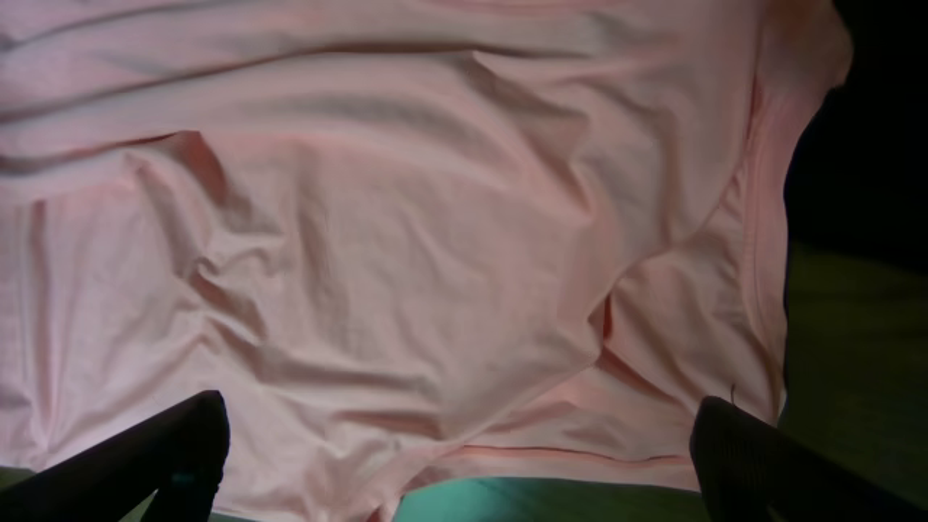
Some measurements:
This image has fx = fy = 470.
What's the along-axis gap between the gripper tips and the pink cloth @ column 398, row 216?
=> Still 21.7 cm.
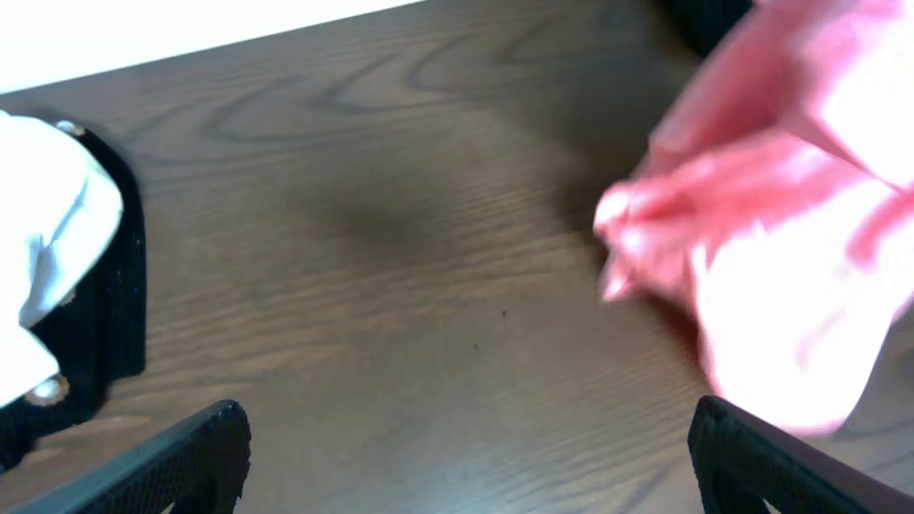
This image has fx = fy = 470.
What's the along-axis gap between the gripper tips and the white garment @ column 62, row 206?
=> Still 24.5 cm.
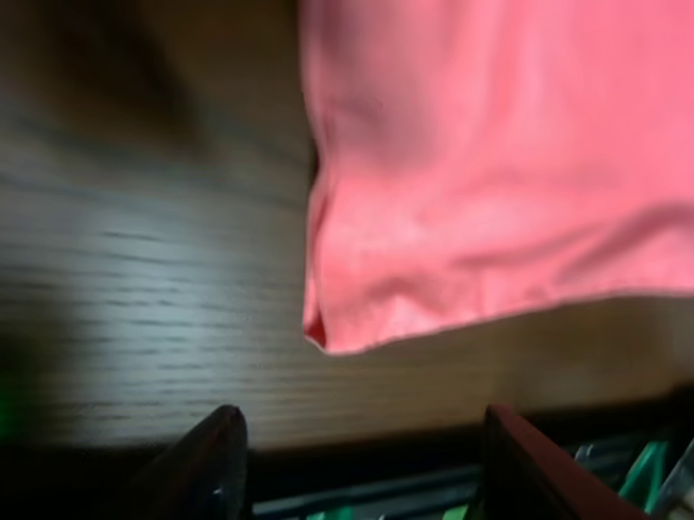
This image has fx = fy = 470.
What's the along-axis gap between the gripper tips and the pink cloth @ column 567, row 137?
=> Still 12.1 cm.
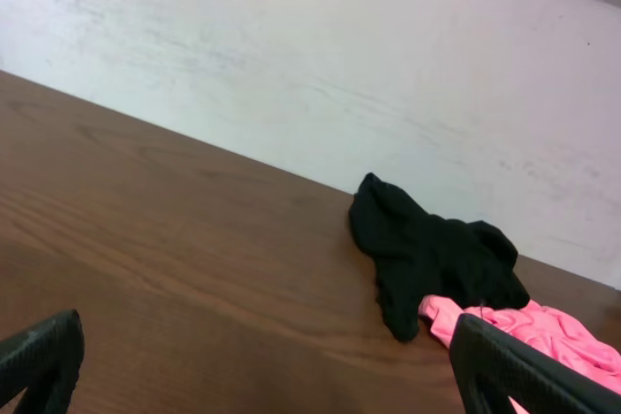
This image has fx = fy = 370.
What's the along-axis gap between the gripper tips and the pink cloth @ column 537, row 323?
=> Still 24.4 cm.
